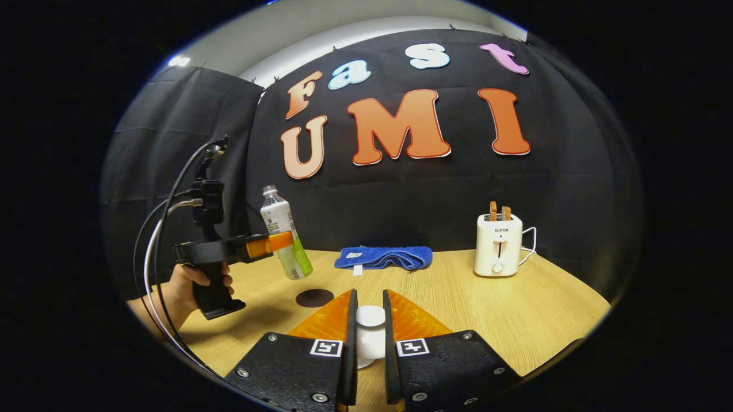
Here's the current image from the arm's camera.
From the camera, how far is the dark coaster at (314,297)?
Around 37.1 centimetres.
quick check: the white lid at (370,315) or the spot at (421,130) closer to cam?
The white lid at (370,315).
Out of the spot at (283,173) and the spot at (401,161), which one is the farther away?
The spot at (283,173).
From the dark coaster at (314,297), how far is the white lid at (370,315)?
Around 33.3 centimetres.
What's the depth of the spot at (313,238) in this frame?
Around 81.8 centimetres.
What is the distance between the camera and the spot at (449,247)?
Around 60.0 centimetres.
